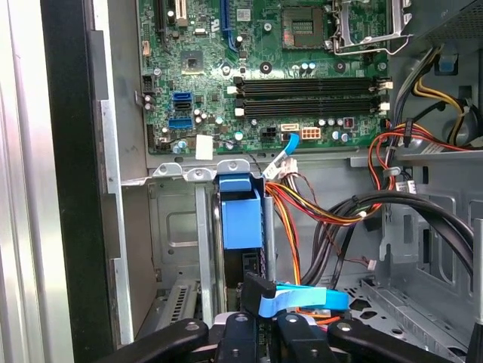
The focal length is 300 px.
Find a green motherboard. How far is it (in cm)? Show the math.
Location: (235, 71)
Edges: (142, 77), (386, 77)
Apparent span = 386 - 142 = 244 px
Real span ~ 23.9 cm
Depth = focal length * real span / apparent span = 300 * 23.9 / 244 = 29.4 cm
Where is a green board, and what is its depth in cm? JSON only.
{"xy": [200, 77], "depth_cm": 29.1}
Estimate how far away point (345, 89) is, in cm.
29.7
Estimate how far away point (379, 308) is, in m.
0.28
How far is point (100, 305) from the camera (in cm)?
14.1
